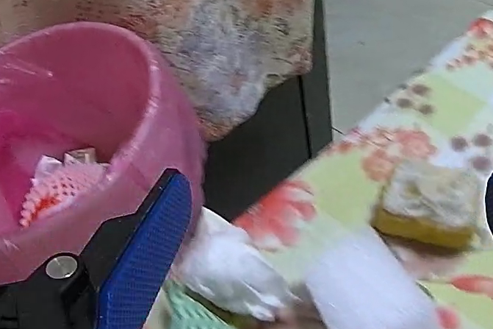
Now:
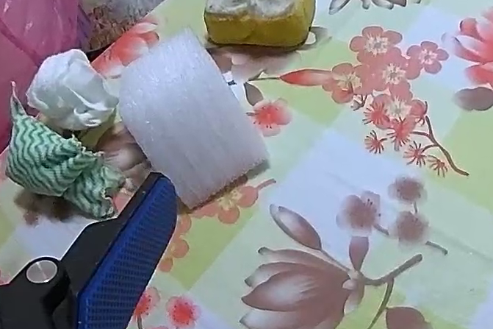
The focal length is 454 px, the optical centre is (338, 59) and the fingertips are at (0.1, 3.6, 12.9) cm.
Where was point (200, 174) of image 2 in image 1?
out of view
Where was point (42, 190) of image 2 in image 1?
out of view
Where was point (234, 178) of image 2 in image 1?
out of view
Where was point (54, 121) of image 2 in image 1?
[215, 303]
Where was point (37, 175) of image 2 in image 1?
out of view
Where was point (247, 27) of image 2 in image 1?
[423, 230]
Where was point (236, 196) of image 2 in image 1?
out of view
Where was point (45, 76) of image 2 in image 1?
[215, 267]
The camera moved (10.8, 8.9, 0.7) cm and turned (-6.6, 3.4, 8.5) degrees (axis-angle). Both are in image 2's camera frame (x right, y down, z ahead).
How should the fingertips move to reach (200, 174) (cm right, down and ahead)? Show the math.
Match in image 1: out of view, so can't triangulate
Depth: about 20.9 cm
Right of the camera: about -6.7 cm
Down from the camera: about 5.6 cm
From the fingertips = (right, down, depth) - fingertips = (-6.7, 5.6, 20.9) - (0.1, 3.6, 12.9) = (-6.8, 2.0, 8.0) cm
Would closing now pinch that exact spot? no
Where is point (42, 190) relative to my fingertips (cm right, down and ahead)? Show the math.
Match in image 1: out of view, so can't triangulate
Depth: about 20.8 cm
Right of the camera: about -16.6 cm
Down from the camera: about 7.3 cm
From the fingertips = (right, down, depth) - fingertips = (-16.6, 7.3, 20.8) - (0.1, 3.6, 12.9) = (-16.7, 3.7, 7.9) cm
Would closing now pinch that exact spot? no
